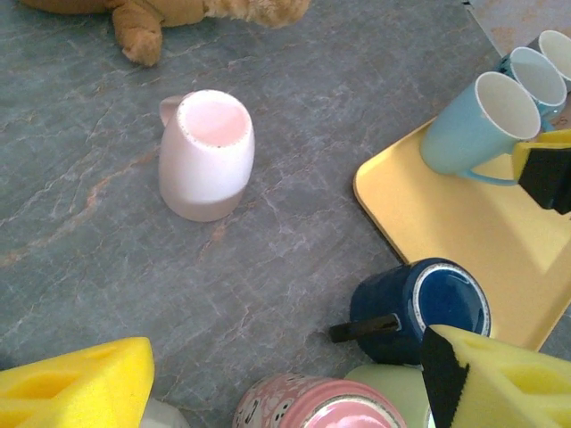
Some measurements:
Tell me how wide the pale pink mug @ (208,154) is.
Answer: To grasp the pale pink mug @ (208,154), the gripper must open about 2.9 inches.
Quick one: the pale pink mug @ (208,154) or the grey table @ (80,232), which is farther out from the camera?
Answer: In this photo, of the grey table @ (80,232) and the pale pink mug @ (208,154), the more distant one is the grey table.
